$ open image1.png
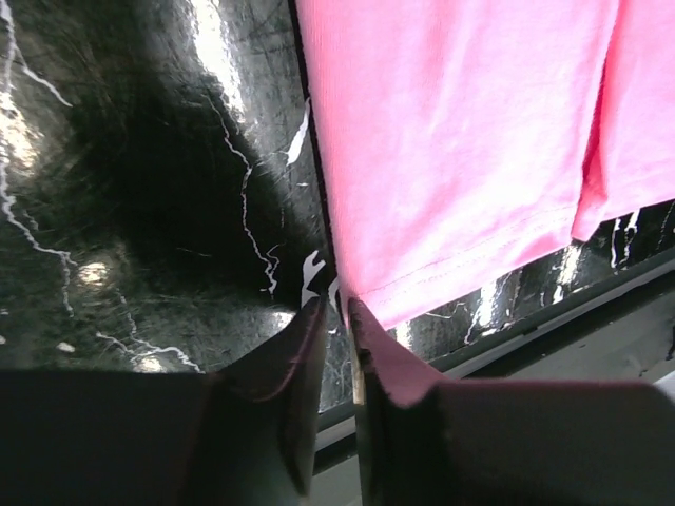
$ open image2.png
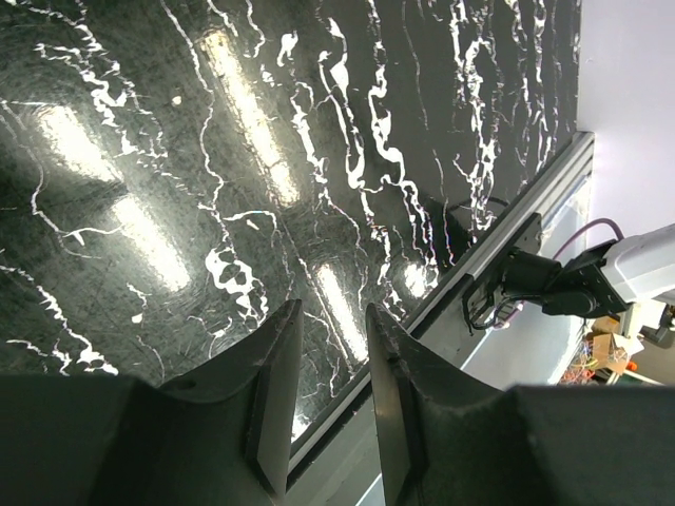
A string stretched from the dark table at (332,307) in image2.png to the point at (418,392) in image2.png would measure two hundred eighty-seven millimetres.
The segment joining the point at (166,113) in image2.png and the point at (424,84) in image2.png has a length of two hundred twenty-seven millimetres.
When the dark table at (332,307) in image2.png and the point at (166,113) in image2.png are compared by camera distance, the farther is the dark table at (332,307) in image2.png.
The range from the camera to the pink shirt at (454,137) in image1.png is one hundred thirty-four millimetres.
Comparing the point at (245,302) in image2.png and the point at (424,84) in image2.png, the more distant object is the point at (424,84) in image2.png.
